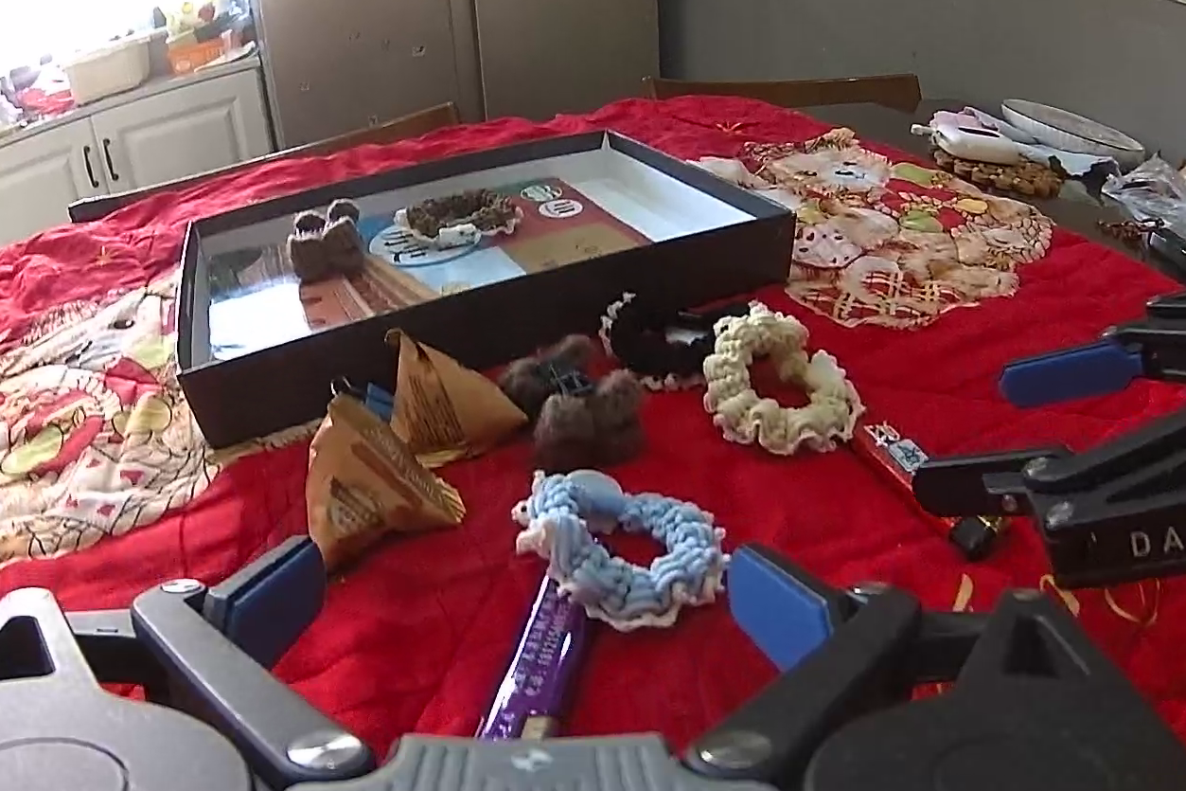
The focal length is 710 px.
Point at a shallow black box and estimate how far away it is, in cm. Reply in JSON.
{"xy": [259, 392], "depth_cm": 28.3}
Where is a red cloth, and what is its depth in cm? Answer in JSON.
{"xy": [397, 657], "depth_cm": 19.7}
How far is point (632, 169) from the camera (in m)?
0.502
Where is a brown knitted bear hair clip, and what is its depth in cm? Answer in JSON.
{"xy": [586, 422], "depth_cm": 25.6}
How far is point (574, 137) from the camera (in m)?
0.519
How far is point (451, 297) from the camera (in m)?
0.300
